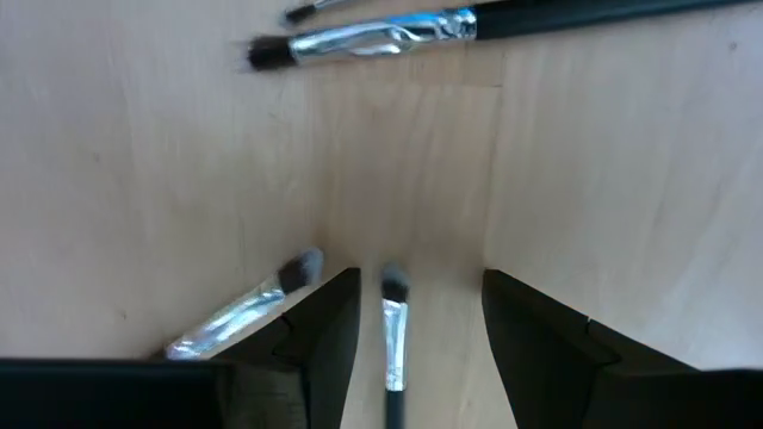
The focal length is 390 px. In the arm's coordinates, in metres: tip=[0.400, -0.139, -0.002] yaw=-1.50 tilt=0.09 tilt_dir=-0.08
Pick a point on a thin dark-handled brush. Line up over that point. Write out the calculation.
Thin dark-handled brush: at (396, 285)
Going straight down, the gripper lands at: (420, 283)
Offset right in the picture ≈ -0.007 m
Offset up in the picture ≈ 0.000 m
Picture right, in the arm's axes = (cos(yaw), sin(yaw)) = (cos(-1.50), sin(-1.50)) = (0.071, -0.997)
Picture up, in the arm's axes = (-sin(yaw), cos(yaw)) = (0.997, 0.071)
Move = offset right × picture right + offset up × picture up = -0.007 × (0.071, -0.997) + 0.000 × (0.997, 0.071) = (0.000, 0.007) m
Goal = tip + move = (0.400, -0.139) + (0.000, 0.007) = (0.400, -0.132) m
Length of the move = √(0.000² + 0.007²) = 0.007 m
Lined up to begin with (within 0.02 m)? 0.007 < 0.02, so yes
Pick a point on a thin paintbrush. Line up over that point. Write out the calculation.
Thin paintbrush: at (385, 36)
Going straight down, the gripper lands at: (420, 283)
Offset right in the picture ≈ -0.010 m
Offset up in the picture ≈ 0.065 m
Picture right, in the arm's axes = (cos(yaw), sin(yaw)) = (cos(-1.50), sin(-1.50)) = (0.071, -0.997)
Picture up, in the arm's axes = (-sin(yaw), cos(yaw)) = (0.997, 0.071)
Move = offset right × picture right + offset up × picture up = -0.010 × (0.071, -0.997) + 0.065 × (0.997, 0.071) = (0.064, 0.015) m
Goal = tip + move = (0.400, -0.139) + (0.064, 0.015) = (0.464, -0.124) m
Length of the move = √(0.064² + 0.015²) = 0.066 m
Lined up to begin with (within 0.02 m)? 0.066 ≥ 0.02, so no
